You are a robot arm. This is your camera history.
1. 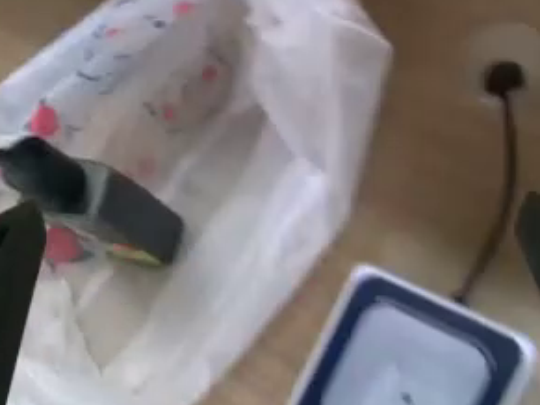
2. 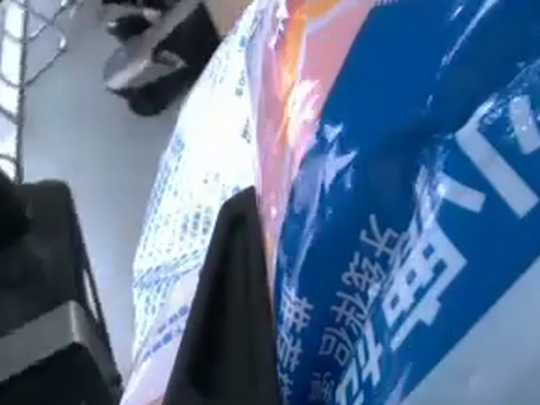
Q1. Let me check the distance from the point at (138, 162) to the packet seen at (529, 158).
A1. 2217 mm

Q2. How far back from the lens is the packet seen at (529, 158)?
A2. 57 mm

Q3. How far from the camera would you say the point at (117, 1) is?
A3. 2201 mm

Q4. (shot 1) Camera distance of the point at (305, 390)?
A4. 307 mm

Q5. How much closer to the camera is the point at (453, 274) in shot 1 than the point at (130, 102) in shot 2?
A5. 1876 mm

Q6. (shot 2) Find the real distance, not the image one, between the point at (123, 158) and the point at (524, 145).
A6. 2310 mm

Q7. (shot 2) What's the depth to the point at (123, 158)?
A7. 2287 mm

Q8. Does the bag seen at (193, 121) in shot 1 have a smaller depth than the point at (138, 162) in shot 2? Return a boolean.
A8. true

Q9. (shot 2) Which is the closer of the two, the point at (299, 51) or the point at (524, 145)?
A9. the point at (524, 145)

